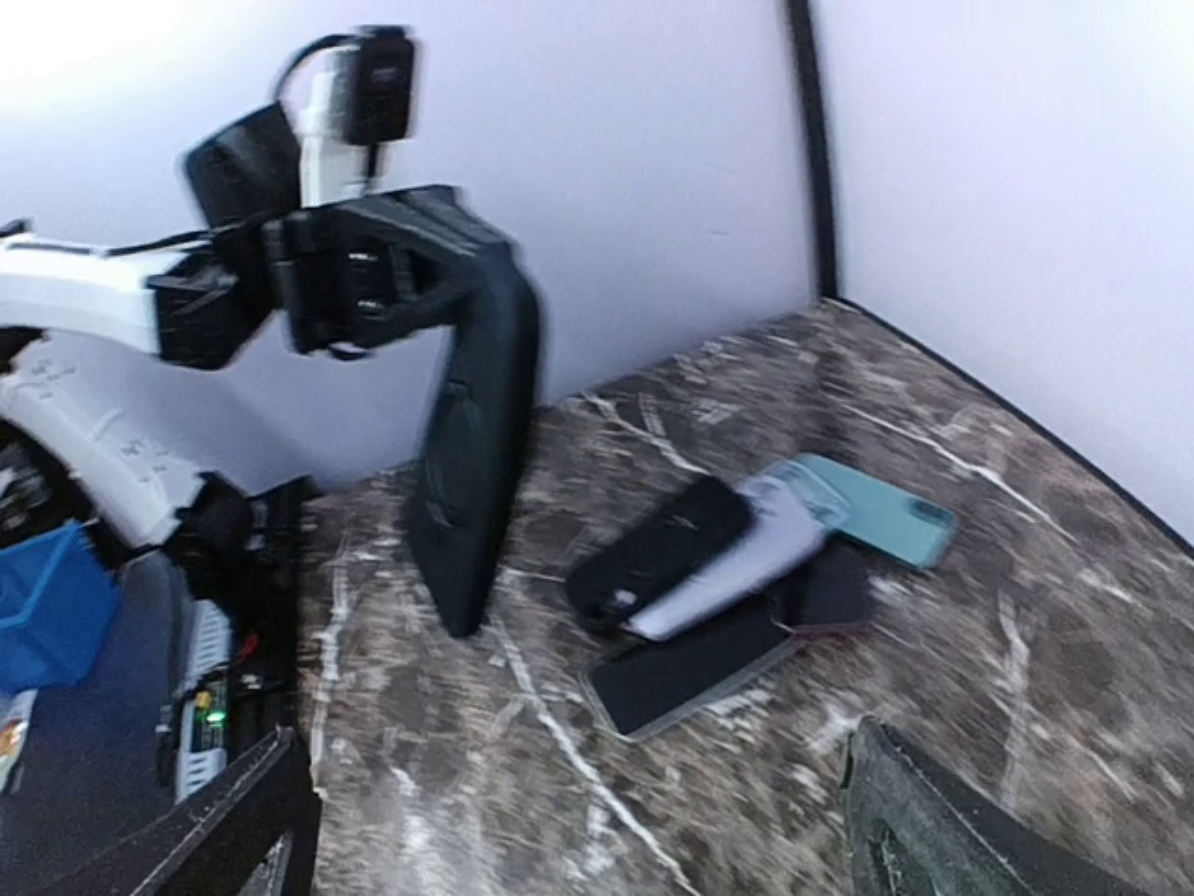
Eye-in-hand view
The estimated length of the black phone case at (702, 518) is 14.8cm.
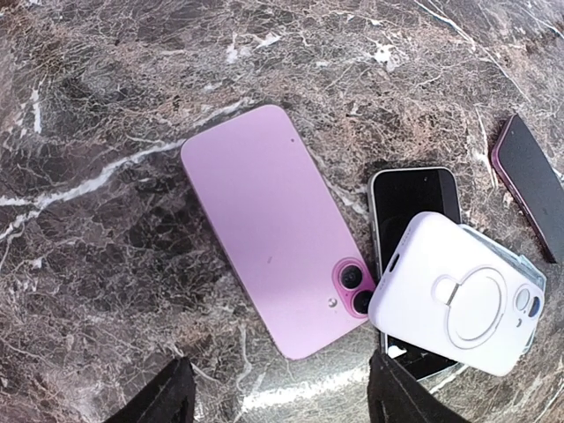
The estimated length of the pink phone at (283, 233) is 14.5cm.
